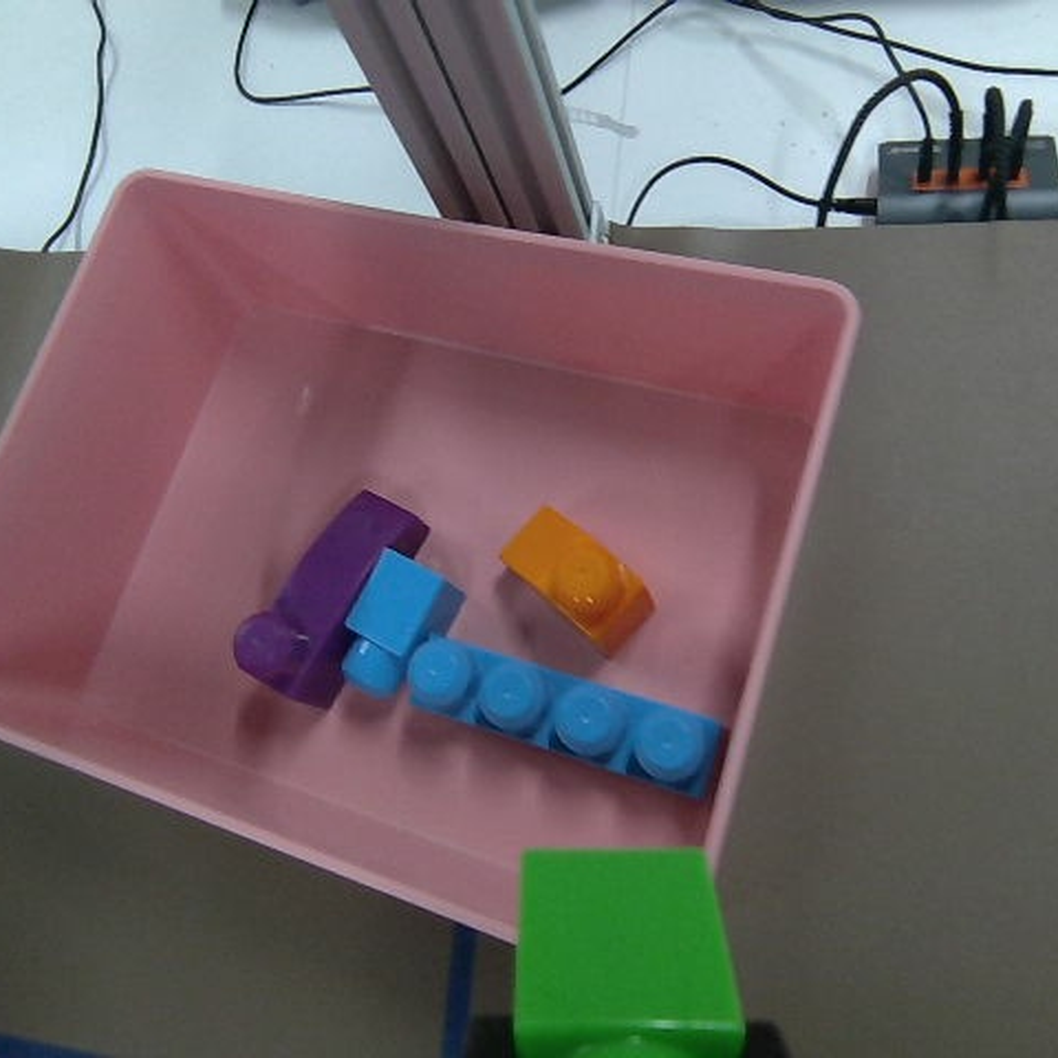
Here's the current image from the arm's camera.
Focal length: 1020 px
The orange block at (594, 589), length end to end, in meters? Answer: 0.063 meters
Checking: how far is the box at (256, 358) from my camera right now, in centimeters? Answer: 52.4 centimeters
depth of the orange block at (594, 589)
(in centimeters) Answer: 38.5 centimeters
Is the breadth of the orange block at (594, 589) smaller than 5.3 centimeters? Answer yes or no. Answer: Yes
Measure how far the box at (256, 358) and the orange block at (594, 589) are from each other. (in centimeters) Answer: 24.3 centimeters
